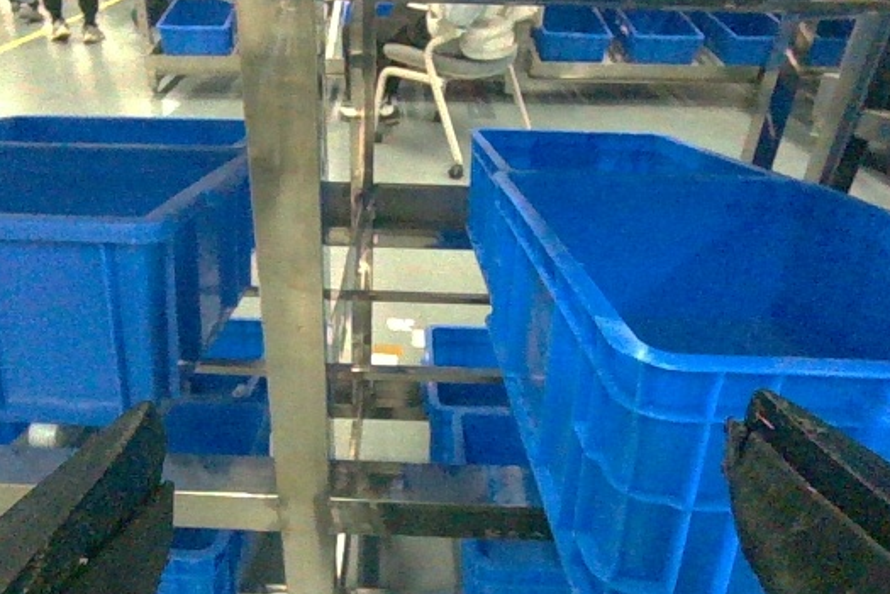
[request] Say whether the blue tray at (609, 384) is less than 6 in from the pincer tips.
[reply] no
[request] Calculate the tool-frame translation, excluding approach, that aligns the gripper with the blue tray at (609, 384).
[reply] 3.9 in right, 5.8 in down
